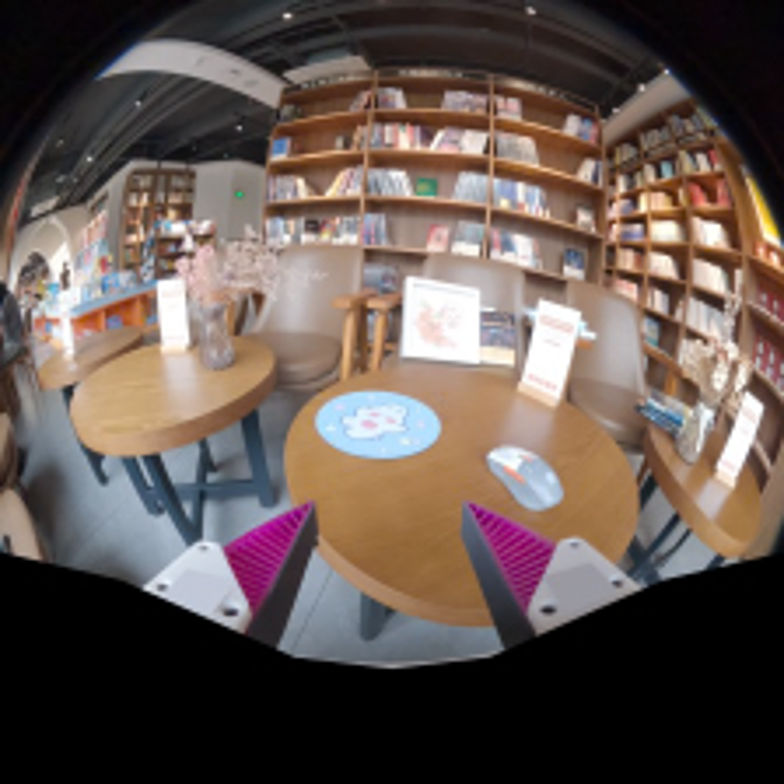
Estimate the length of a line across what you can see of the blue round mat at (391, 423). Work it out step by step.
True size ≈ 20.3 cm
Endpoints: (316, 423), (439, 423)
Size in the image = 439 - 316 = 123 px
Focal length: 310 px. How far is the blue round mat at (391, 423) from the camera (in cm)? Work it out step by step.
Distance = focal length · true size / size in the image = 310 · 20.3 / 123 = 51.2 cm
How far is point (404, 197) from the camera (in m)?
1.764
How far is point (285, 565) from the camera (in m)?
0.094
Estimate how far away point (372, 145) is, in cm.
162.6
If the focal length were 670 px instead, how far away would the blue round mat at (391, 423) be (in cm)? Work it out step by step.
Distance = focal length · true size / size in the image = 670 · 20.3 / 123 = 110.6 cm
